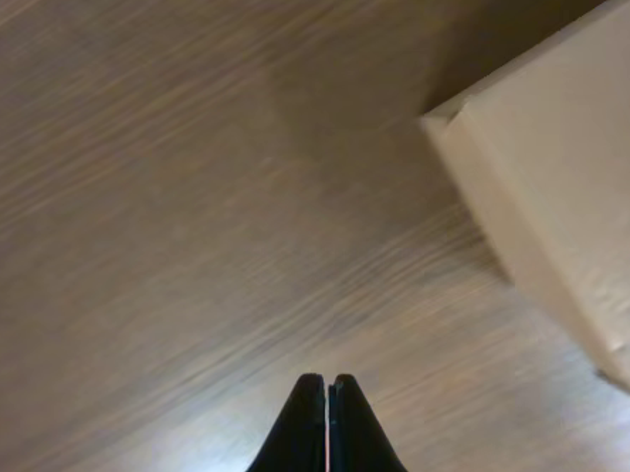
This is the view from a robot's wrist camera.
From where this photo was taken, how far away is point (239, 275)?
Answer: 31.1 centimetres
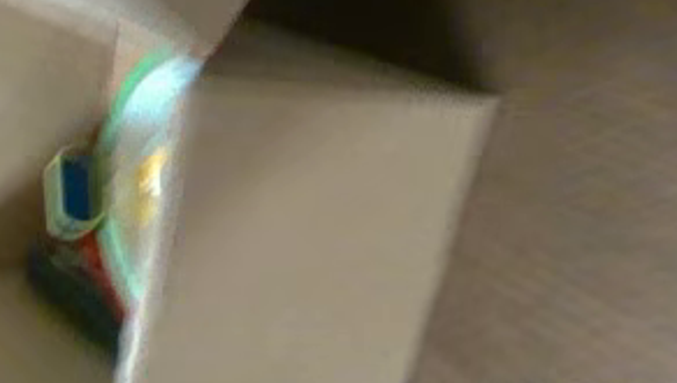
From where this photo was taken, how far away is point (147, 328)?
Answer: 14.2 centimetres
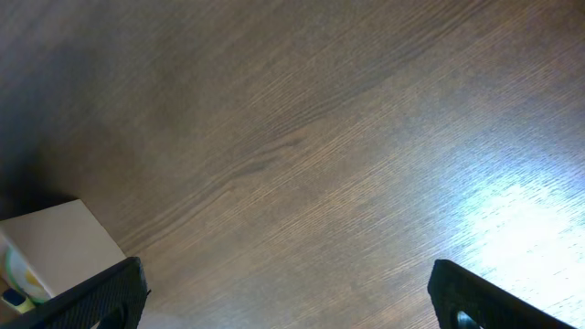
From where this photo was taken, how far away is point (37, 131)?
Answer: 38.5 centimetres
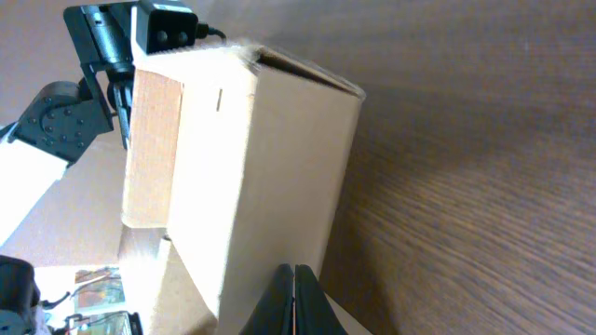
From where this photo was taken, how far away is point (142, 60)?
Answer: 23.0 centimetres
